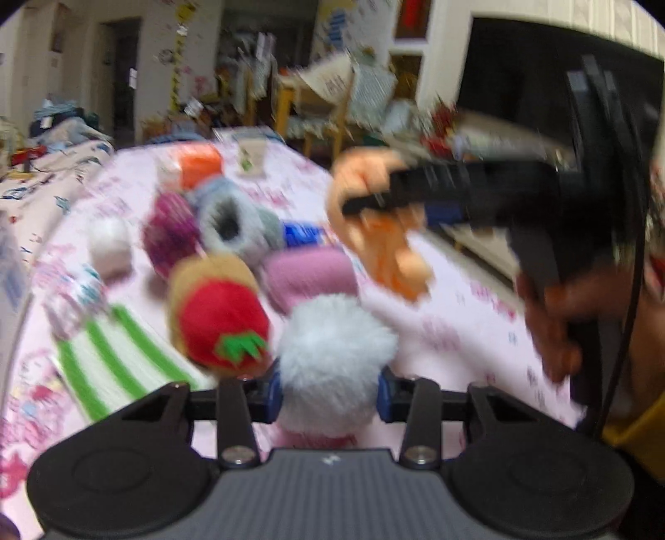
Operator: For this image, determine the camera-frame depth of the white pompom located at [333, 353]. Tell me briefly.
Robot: Roughly 0.12 m from the viewpoint.
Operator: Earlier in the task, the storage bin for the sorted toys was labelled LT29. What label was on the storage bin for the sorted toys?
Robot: The storage bin was labelled LT29.
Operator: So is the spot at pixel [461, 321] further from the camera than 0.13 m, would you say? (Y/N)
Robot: Y
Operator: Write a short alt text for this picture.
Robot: Soft toys and other small items lie on a table with a pink-patterned cover, while a hand-held black gripper holds an orange doll-like toy on the right.
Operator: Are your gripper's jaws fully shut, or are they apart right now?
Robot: My jaws are apart, with a fluffy white ball visible between them.
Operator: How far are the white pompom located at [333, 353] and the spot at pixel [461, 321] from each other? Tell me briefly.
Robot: Estimated: 0.21 m.
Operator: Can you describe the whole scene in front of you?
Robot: I'm looking along a table with a white and pink patterned cover, where soft, colourful items are gathered, including a fluffy white ball, a red and tan plush and a green-and-white striped cloth. On the right, a person's hand holds another black gripper near an orange doll-like toy. Behind the table is a cluttered room with chairs and a large dark screen.
